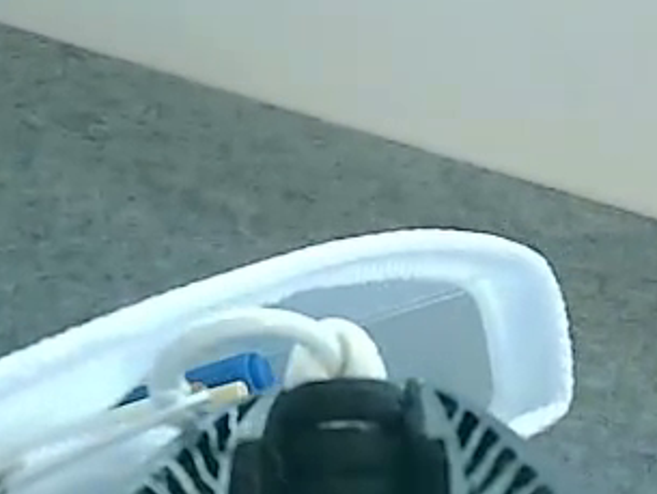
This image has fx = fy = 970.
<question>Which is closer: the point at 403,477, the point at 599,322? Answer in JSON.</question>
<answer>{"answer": "point at 403,477"}</answer>
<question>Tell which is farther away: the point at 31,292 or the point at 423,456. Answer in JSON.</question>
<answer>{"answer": "point at 31,292"}</answer>
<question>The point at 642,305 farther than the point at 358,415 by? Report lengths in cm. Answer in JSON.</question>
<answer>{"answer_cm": 29.4}</answer>
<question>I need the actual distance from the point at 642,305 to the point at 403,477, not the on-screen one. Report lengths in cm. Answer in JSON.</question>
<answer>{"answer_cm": 32.1}</answer>
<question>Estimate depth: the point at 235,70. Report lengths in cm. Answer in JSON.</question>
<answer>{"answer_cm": 49.9}</answer>
